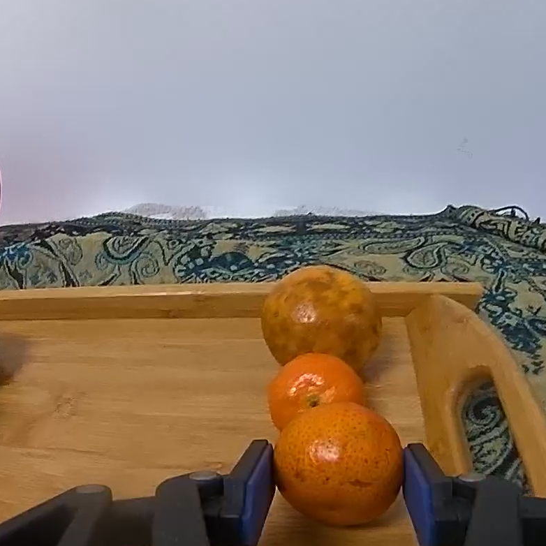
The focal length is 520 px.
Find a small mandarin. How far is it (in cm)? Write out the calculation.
Position in the image: (314, 387)
Edges: (267, 400), (355, 372)
Apparent span = √((355 − 267)² + (400 − 372)²) = 92 px
True span ≈ 3.5 cm
Depth = focal length × true span ÷ apparent span = 520 × 3.5 ÷ 92 = 19.8 cm
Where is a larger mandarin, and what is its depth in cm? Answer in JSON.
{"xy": [337, 461], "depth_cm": 12.5}
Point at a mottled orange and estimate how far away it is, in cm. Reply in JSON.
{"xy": [320, 315], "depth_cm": 21.1}
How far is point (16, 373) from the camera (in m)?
0.238
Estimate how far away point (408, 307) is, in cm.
27.8
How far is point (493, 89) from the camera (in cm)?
48.7
